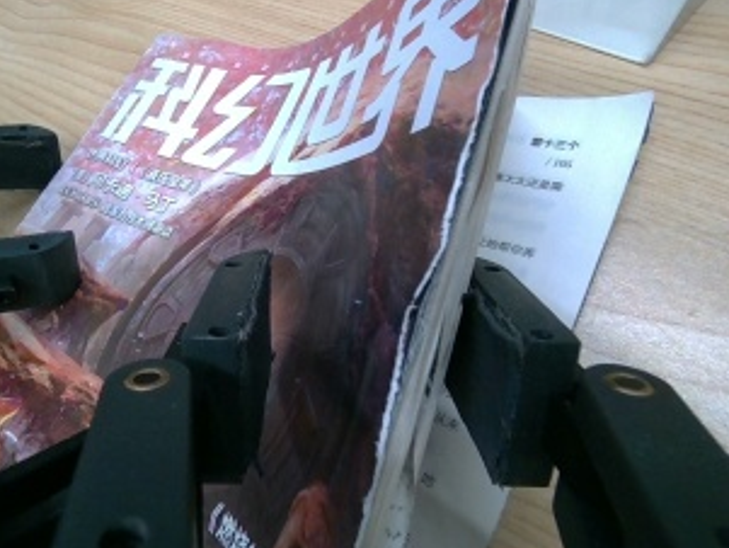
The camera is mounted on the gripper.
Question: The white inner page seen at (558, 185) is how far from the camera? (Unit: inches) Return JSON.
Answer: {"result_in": 6}

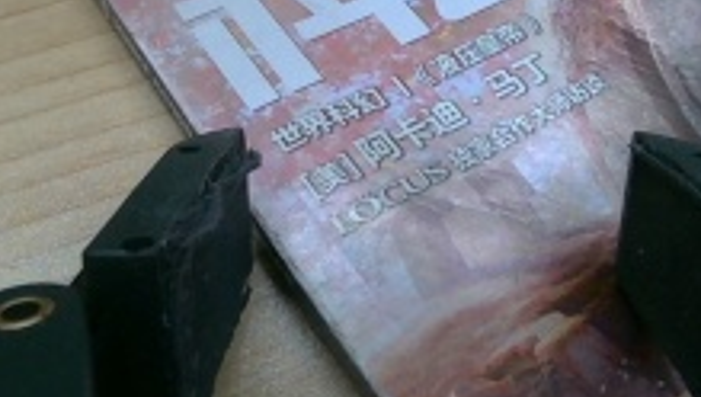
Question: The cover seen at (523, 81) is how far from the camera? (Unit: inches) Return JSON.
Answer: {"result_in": 4}

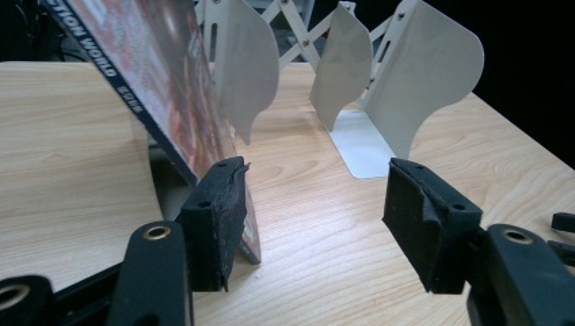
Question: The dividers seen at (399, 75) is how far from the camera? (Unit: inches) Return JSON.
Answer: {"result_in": 16}

